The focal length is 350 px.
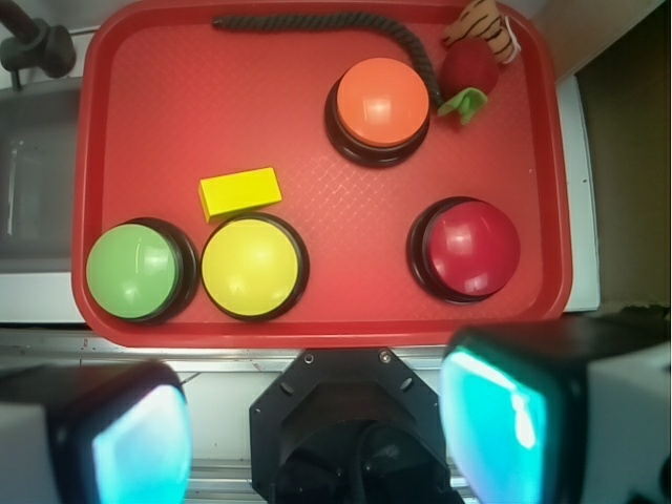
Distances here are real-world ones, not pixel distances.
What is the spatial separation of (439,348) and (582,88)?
0.898 feet

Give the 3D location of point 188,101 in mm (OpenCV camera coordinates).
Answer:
(-112, -133, 290)

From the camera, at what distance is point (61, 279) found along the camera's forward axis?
0.28 metres

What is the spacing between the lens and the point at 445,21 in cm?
30.1

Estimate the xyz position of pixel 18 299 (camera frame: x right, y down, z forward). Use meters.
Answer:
(-0.260, 0.037, 0.278)

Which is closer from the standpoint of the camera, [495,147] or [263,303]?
[263,303]

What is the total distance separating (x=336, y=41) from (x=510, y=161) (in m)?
0.18

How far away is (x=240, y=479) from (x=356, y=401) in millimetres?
133

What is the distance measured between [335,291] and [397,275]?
2.07 inches

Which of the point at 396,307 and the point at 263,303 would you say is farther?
the point at 396,307

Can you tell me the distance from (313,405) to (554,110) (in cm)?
31.4

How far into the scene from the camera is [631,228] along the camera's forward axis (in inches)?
10.36

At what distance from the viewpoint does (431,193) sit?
0.950 feet

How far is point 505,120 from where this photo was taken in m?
0.30

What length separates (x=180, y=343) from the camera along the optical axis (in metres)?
0.27

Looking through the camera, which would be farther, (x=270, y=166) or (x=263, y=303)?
(x=270, y=166)

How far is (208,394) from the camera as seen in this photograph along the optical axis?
0.914ft

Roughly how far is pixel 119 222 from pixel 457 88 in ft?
0.98

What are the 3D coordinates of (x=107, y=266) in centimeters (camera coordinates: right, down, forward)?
(-15.5, 0.7, 24.8)

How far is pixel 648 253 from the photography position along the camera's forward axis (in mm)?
250

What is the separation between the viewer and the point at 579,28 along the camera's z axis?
0.833ft
